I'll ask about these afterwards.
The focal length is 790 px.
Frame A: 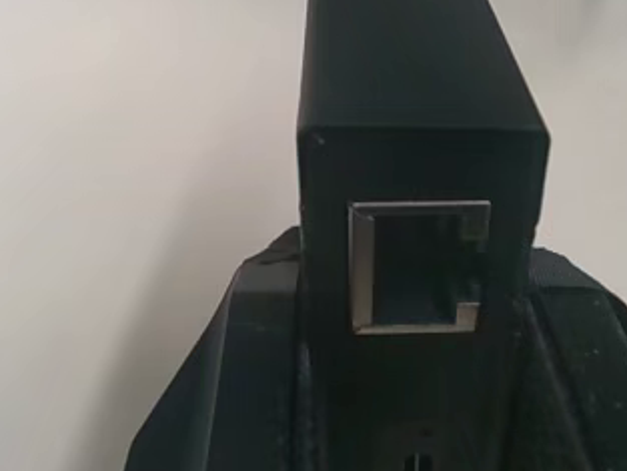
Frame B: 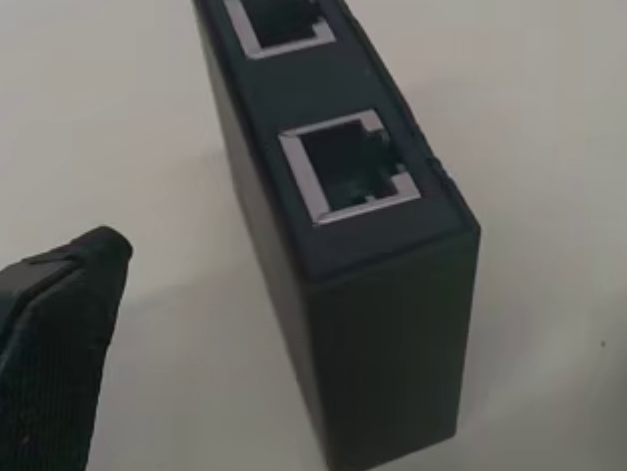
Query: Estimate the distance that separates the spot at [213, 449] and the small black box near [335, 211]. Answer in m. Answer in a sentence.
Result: My estimate is 0.043 m.
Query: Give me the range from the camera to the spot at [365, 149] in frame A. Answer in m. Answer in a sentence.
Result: It's about 0.064 m away.
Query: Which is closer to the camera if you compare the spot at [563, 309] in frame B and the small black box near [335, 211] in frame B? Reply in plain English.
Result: The small black box near [335, 211] in frame B, I think.
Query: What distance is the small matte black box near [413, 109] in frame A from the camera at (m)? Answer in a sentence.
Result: I'd estimate 0.064 m.
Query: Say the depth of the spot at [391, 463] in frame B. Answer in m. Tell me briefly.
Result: Roughly 0.106 m from the viewpoint.
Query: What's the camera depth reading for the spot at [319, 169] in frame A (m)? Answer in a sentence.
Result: That's 0.065 m.
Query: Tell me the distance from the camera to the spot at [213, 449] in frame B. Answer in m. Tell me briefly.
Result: Depth: 0.107 m.
